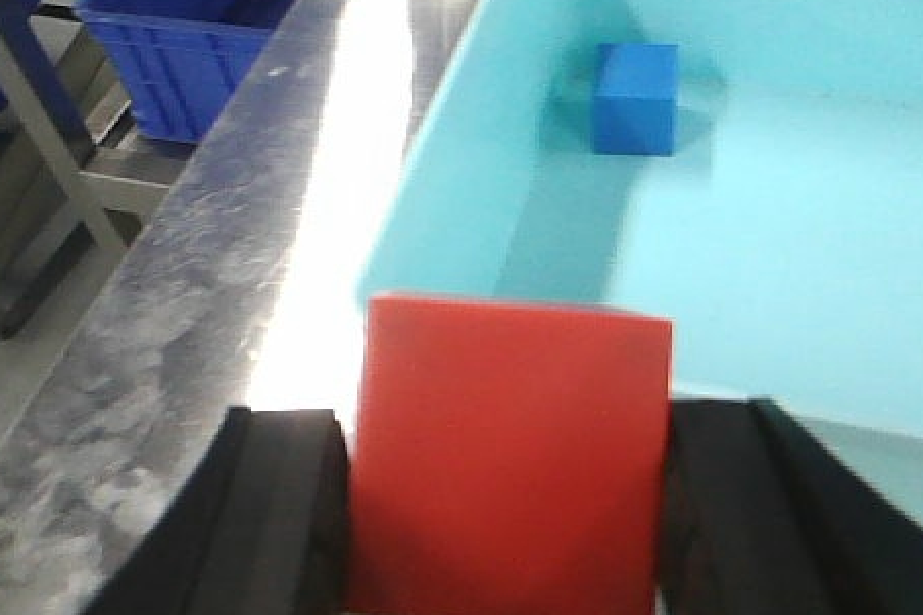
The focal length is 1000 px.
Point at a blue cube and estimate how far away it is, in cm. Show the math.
Position in the image: (634, 97)
Opposite edges: (635, 43), (635, 154)
Size in the image = 154 − 43 = 111 px
Actual size ≈ 4.8 cm
Depth = focal length × actual size ÷ size in the image = 1000 × 4.8 ÷ 111 = 43.2 cm
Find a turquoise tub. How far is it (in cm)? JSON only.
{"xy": [889, 235], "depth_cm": 40.0}
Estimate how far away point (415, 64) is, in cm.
50.6
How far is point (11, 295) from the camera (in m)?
1.438
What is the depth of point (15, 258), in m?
1.484
